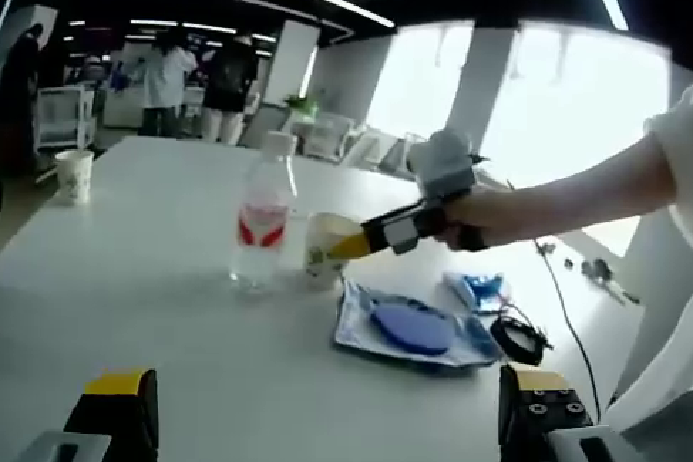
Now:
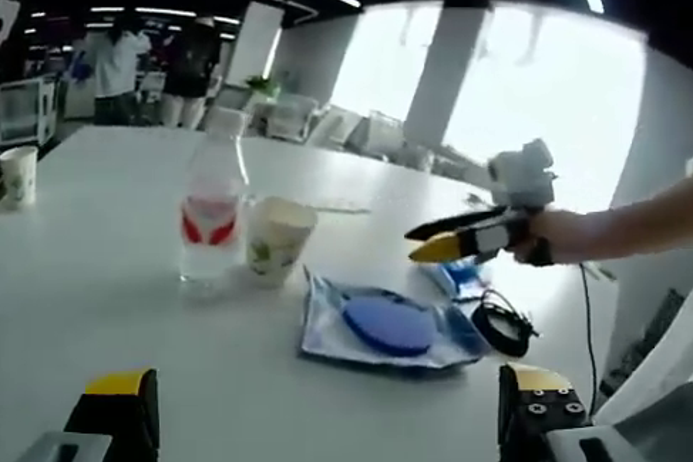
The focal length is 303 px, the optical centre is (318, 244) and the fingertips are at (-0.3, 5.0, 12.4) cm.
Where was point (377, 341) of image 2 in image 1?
[400, 340]
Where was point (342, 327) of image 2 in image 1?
[370, 326]
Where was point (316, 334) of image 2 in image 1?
[347, 330]
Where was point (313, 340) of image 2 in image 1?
[345, 335]
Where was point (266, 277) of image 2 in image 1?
[317, 279]
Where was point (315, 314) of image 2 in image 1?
[347, 314]
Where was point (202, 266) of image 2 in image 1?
[252, 266]
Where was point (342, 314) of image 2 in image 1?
[370, 316]
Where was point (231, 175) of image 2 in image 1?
[281, 188]
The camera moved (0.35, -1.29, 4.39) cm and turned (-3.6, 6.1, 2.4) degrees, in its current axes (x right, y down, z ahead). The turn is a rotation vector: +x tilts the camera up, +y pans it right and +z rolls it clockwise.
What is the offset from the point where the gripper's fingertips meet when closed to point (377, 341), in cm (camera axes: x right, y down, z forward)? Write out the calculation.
Match in image 1: (400, 340)
Lens distortion: small
Corrected for the turn = (400, 340) rotated by (3.6, -6.1, -2.4) degrees = (369, 315)
Shift in y = 315 − 341 = -26 px
Pixels from centre = 315 − 244 = 71 px
Depth = (focal length × move down − pixels from centre × move ahead) ÷ shift = (303 × (-1.29) − 71 × 4.39) ÷ (-26) = (-390.87 − 311.69) ÷ (-26) = -702.56 ÷ (-26) = 27.0 cm
Right of the camera ≈ 5.5 cm
Down from the camera ≈ 9.2 cm
Offset = (right, down, depth) − fingertips = (5.5, 9.2, 27.0) − (-0.3, 5.0, 12.4) = (5.8, 4.2, 14.6) cm
Between the fingers? no
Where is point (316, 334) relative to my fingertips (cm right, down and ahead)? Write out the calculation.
Match in image 1: (347, 330)
Lens distortion: small
Corrected for the turn = (347, 330) rotated by (3.6, -6.1, -2.4) degrees = (318, 309)
Shift in y = 309 − 334 = -25 px
Pixels from centre = 309 − 244 = 65 px
Depth = (focal length × move down − pixels from centre × move ahead) ÷ shift = (303 × (-1.29) − 65 × 4.39) ÷ (-25) = (-390.87 − 285.35) ÷ (-25) = -676.22 ÷ (-25) = 27.0 cm
Right of the camera ≈ -0.2 cm
Down from the camera ≈ 8.3 cm
Offset = (right, down, depth) − fingertips = (-0.2, 8.3, 27.0) − (-0.3, 5.0, 12.4) = (0.1, 3.3, 14.6) cm
Between the fingers? no
